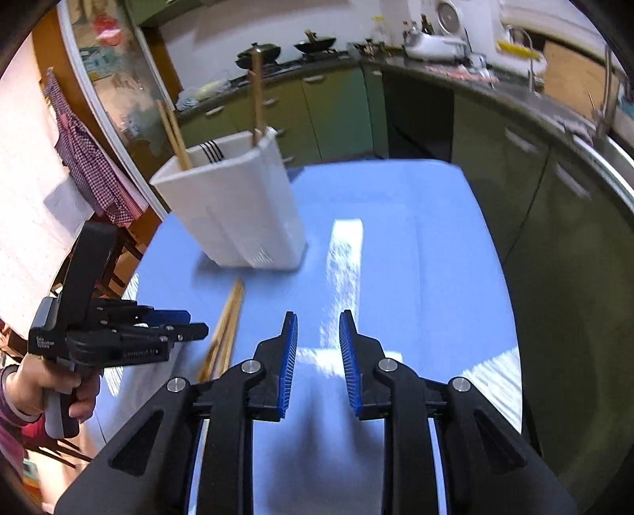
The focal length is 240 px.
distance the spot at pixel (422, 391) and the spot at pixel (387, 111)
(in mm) 1451 millimeters
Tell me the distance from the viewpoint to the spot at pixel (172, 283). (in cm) 33.8 centimeters
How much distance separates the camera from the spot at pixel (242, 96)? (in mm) 1193 millimeters
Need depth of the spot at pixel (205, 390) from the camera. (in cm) 6.9 centimeters
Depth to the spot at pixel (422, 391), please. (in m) 0.064 meters
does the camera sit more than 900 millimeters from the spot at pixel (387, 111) yes
